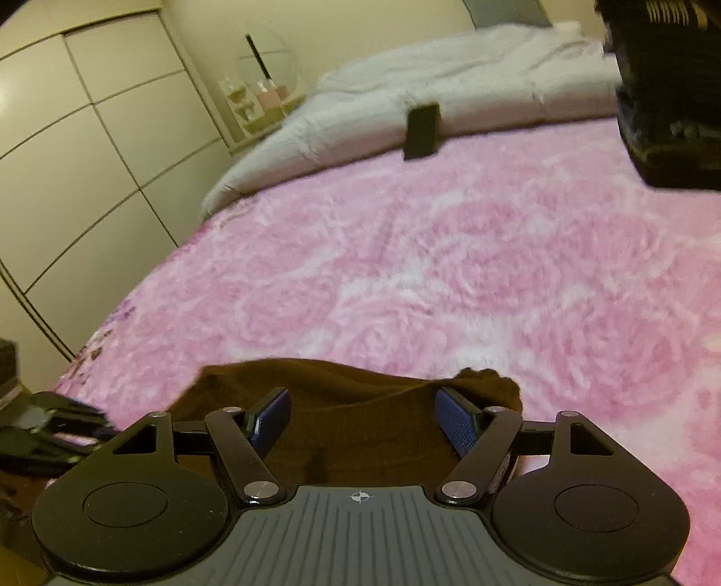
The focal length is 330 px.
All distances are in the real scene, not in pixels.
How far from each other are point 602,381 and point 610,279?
0.350 ft

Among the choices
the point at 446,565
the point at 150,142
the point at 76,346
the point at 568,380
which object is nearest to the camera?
the point at 446,565

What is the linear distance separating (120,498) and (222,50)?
97.63 inches

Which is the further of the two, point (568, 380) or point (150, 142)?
point (150, 142)

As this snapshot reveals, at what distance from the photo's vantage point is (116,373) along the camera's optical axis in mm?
420

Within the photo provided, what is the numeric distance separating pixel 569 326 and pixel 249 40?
230.5 centimetres

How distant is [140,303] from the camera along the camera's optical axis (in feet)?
2.037

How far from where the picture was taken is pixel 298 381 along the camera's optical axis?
0.680 ft

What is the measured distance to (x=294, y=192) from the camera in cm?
74.6

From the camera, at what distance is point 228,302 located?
44.8 cm

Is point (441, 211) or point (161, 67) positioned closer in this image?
point (441, 211)

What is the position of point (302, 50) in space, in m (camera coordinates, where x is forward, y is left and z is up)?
(1.530, 0.339, 1.547)

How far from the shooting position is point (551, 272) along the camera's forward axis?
0.265 m

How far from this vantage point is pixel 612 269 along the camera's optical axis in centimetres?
23.2

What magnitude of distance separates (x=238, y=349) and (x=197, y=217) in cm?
162.5

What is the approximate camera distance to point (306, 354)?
1.002 feet

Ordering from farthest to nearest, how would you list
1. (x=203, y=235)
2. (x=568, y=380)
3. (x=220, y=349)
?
(x=203, y=235) → (x=220, y=349) → (x=568, y=380)

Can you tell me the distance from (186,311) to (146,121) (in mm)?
1682

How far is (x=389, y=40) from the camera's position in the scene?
135.2cm

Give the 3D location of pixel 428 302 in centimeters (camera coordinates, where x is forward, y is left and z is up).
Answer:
(29.9, -6.2, 0.9)

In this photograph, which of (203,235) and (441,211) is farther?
(203,235)

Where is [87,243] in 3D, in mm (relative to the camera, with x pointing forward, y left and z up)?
(1129, 1233, 313)

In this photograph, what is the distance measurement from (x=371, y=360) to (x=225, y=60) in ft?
7.729
